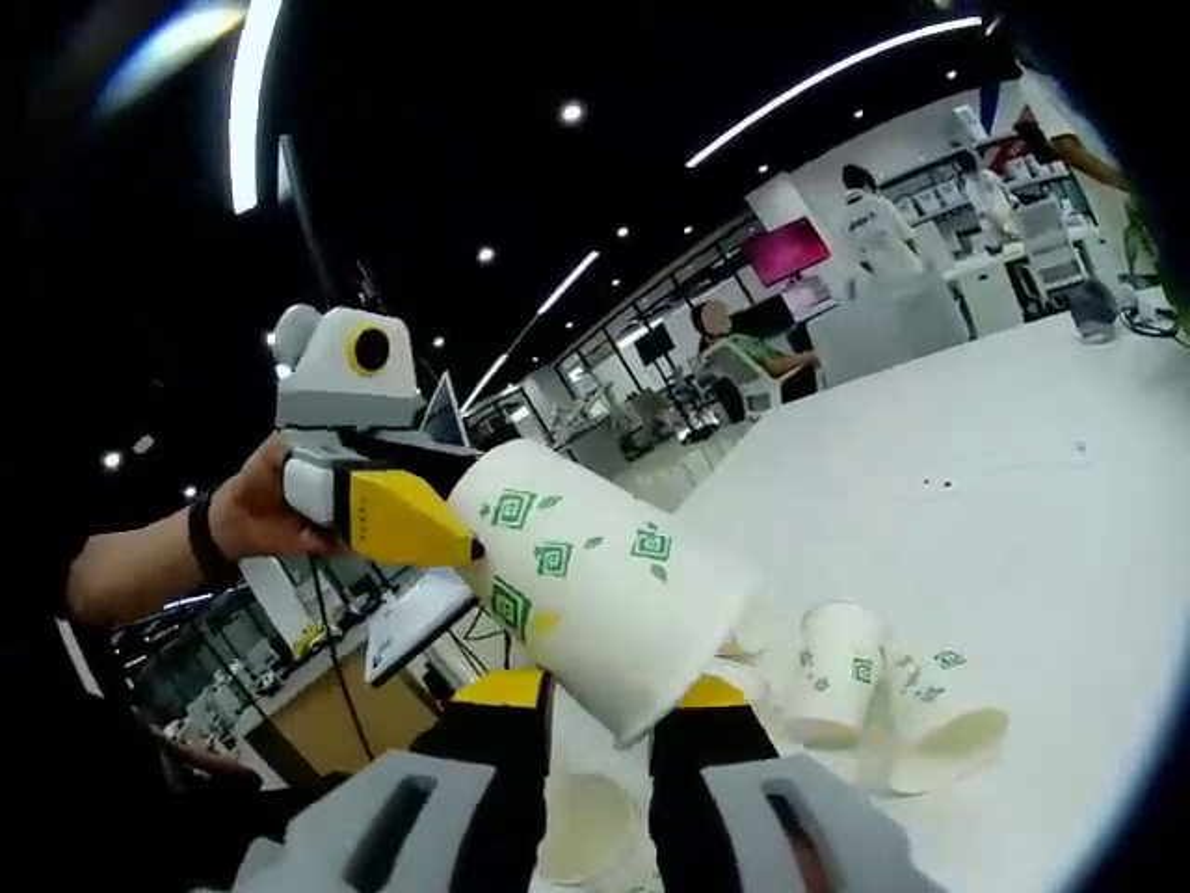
the paper cup at (614, 594) grasp width (centimetres): 5.1
